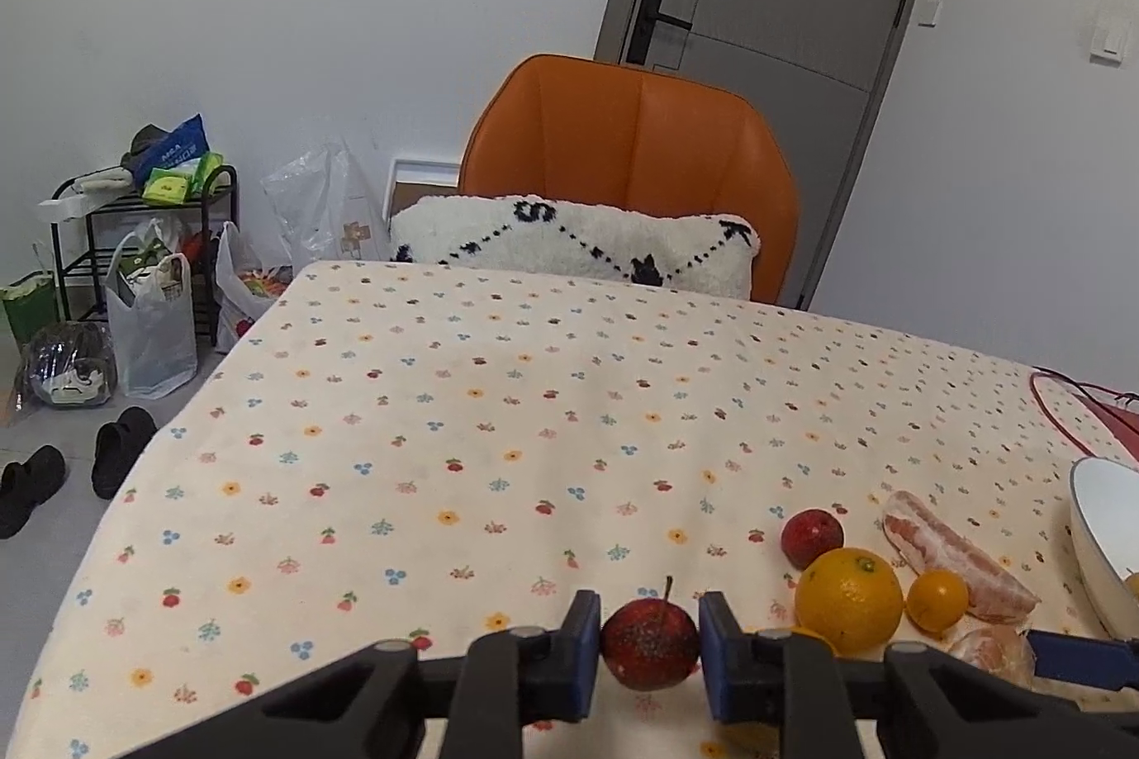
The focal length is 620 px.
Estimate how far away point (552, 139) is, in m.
0.735
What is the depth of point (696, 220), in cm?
79.7
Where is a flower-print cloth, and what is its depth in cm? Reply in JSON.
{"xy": [424, 451], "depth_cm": 24.6}
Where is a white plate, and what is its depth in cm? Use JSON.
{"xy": [1131, 526], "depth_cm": 32.7}
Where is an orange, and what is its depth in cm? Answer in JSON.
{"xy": [851, 596], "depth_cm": 19.7}
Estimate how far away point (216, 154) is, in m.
1.302
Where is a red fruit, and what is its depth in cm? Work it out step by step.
Pixel: (809, 533)
Edges: (784, 551), (836, 519)
Size in pixels = √((836 − 784)² + (551 − 519)²) = 61 px
True size ≈ 2.5 cm
Depth = focal length × true size / size in pixels = 620 × 2.5 / 61 = 25.4 cm
